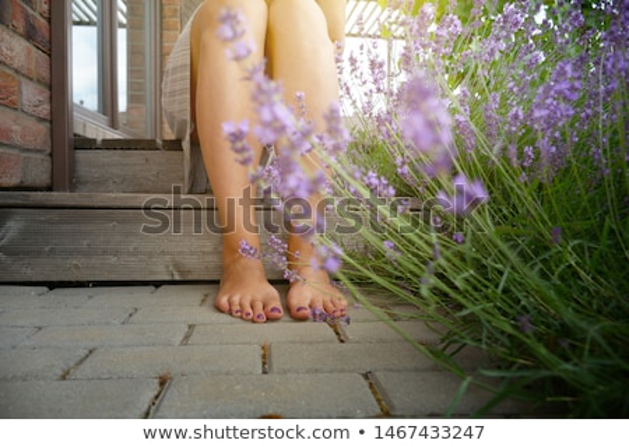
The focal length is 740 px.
At what distance from the camera does the paving stone near (270,397) appear?
A) 0.70m
B) 2.40m
C) 1.29m
D) 0.38m
-> A) 0.70m
How far off is pixel (329,85) from whoever took this picture?
A) 2.56m
B) 1.01m
C) 0.64m
D) 1.61m
-> B) 1.01m
depth of pixel (232,80)
A) 3.21m
B) 1.79m
C) 0.56m
D) 1.00m
-> D) 1.00m
Estimate depth: pixel (249,308).
A) 0.94m
B) 0.45m
-> A) 0.94m
